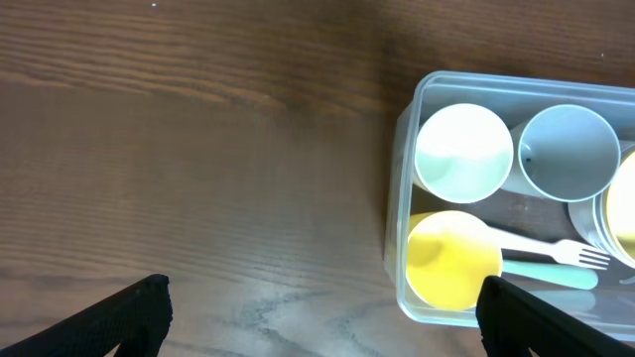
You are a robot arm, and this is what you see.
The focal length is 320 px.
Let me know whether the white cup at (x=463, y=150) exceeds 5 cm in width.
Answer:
Yes
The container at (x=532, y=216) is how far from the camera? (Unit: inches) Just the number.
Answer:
13.0
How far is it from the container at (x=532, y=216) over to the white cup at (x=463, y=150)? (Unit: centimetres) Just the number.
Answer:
15.2
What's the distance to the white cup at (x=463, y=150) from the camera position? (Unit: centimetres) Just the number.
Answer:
24.5
